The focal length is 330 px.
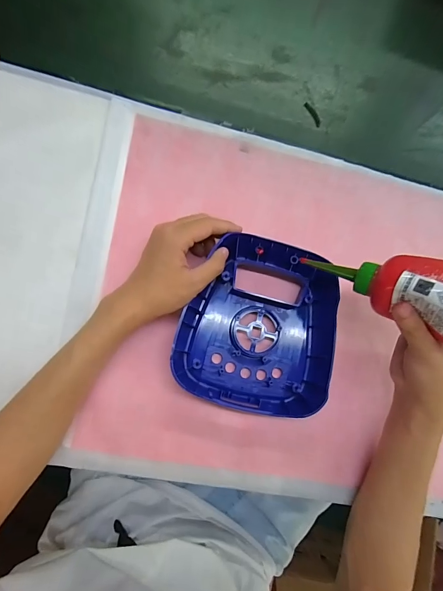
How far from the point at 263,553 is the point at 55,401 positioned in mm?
384

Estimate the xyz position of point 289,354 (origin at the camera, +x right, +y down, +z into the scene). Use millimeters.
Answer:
(78, 72, 375)

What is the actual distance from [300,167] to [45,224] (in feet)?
0.964

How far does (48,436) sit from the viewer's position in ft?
0.974

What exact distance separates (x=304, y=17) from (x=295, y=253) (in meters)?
0.314

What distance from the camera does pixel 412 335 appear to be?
29.1cm

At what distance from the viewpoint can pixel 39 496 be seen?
2.326ft

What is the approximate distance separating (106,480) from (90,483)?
0.076 ft

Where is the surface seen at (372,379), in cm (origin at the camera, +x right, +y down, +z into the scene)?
(18.2, 10.5, 38.9)

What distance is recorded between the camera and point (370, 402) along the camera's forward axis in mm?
386

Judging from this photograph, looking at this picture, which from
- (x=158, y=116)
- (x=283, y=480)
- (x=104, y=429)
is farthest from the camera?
(x=158, y=116)

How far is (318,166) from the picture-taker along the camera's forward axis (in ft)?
1.373

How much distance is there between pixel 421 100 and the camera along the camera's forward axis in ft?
1.535

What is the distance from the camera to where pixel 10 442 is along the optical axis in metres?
0.270

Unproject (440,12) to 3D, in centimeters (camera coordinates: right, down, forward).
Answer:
(27.1, -34.2, 46.9)

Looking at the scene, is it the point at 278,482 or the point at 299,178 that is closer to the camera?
the point at 278,482

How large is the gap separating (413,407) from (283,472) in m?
0.163

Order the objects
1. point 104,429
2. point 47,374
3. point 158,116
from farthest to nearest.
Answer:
point 158,116, point 104,429, point 47,374

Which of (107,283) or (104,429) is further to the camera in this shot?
(107,283)

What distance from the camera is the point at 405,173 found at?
45.6cm

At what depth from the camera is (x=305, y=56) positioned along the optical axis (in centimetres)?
45.9

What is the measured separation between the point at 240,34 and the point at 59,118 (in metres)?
0.242

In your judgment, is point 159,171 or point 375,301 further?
point 159,171
